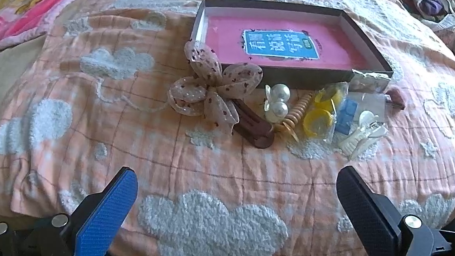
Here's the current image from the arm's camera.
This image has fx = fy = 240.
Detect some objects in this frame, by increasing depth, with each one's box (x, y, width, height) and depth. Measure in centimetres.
brown hair clip: [232, 99, 42, 50]; 26.8 cm
polka dot ribbon bow: [168, 41, 94, 92]; 27.1 cm
clear plastic bag: [302, 82, 47, 62]; 27.3 cm
yellow tape roll: [302, 108, 32, 29]; 27.4 cm
clear plastic bag: [335, 92, 52, 43]; 27.7 cm
yellow tape roll: [313, 86, 30, 28]; 27.9 cm

